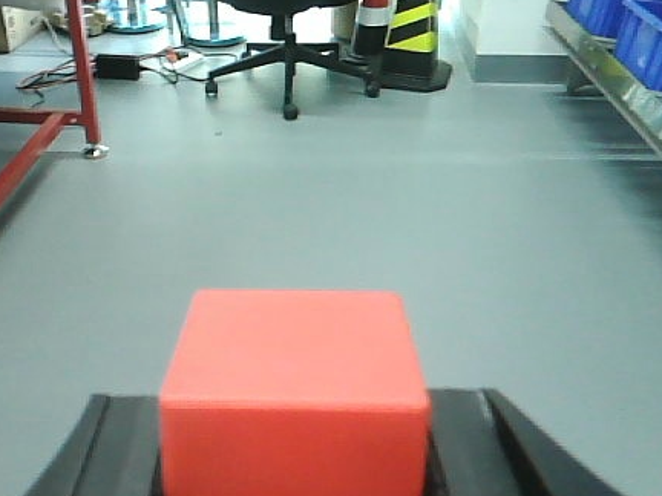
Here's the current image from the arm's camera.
proximity winner the magnetic block near column 296, row 446 vs pixel column 155, row 279 = magnetic block near column 296, row 446
lens-to-pixel column 564, row 265 distance (meters) = 1.95
pixel column 382, row 398 camera range (meters) = 0.10
pixel column 155, row 279–the magnetic block near column 296, row 446 distance (meters) = 1.81
viewer distance to pixel column 613, row 189 (meters) = 2.31
pixel column 402, row 453 or pixel column 26, row 421 in front = pixel column 402, row 453
pixel column 523, row 103 distance to camera (meters) = 2.91
pixel column 564, row 265 ↔ pixel column 523, row 103 distance (meters) = 1.14
